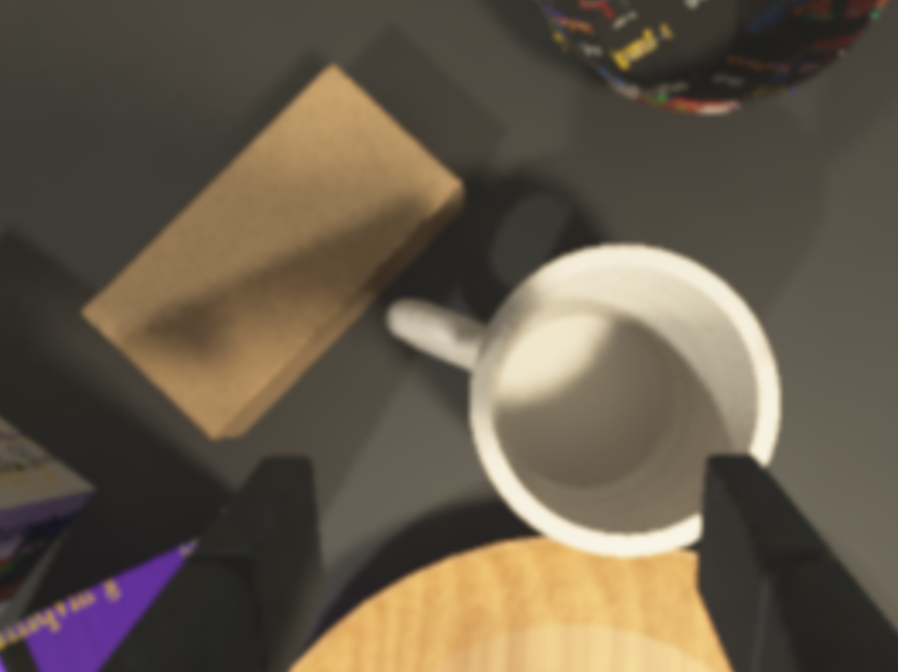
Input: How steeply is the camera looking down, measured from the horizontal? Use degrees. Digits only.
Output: 83
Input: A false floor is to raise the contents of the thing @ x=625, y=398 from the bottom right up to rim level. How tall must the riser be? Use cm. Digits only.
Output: 7
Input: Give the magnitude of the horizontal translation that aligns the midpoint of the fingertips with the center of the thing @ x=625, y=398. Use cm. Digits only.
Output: 4
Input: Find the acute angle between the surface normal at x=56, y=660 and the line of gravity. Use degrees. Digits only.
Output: 90
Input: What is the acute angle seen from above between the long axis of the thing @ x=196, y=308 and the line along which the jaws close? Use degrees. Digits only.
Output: 46
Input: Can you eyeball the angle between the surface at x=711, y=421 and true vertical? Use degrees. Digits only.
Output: 2
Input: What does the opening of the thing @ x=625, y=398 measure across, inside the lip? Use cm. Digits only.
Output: 6
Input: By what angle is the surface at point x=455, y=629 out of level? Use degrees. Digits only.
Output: 26
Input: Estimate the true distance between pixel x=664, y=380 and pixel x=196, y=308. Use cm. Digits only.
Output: 15
